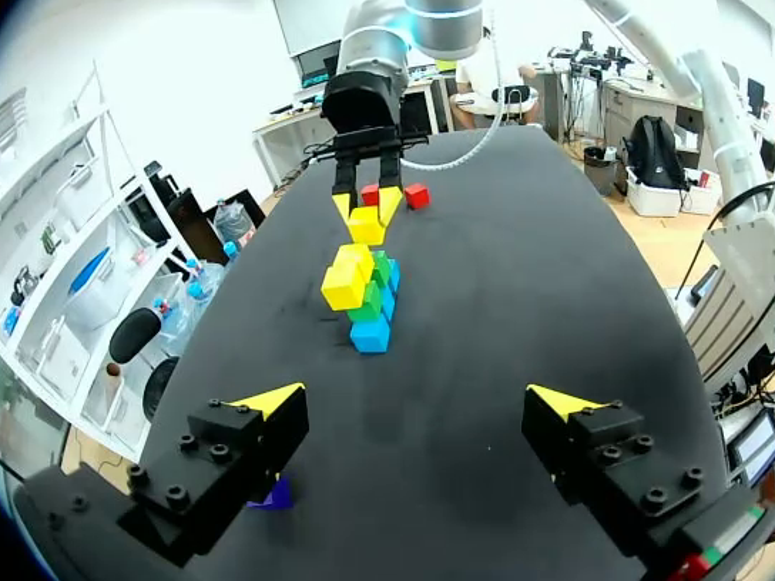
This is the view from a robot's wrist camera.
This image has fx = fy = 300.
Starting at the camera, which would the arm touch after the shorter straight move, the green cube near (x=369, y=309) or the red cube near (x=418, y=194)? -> the green cube
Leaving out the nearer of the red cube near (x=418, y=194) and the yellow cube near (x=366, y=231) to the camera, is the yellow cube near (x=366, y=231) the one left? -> no
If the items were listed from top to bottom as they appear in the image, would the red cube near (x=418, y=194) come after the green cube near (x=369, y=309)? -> no
